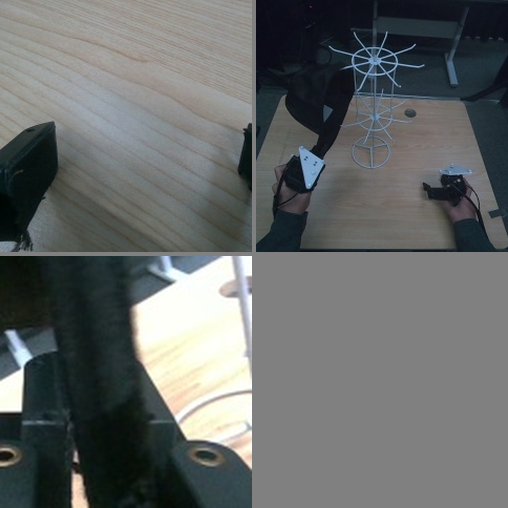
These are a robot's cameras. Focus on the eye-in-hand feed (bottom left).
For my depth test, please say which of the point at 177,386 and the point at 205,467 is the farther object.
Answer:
the point at 177,386
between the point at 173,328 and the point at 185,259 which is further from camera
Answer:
The farther one is the point at 185,259.
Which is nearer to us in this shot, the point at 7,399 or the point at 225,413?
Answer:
It's the point at 225,413.
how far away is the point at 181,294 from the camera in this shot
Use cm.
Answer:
About 56 cm.
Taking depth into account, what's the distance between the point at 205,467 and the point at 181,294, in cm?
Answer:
~50 cm
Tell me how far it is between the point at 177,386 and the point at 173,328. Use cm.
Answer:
Roughly 10 cm in a straight line.
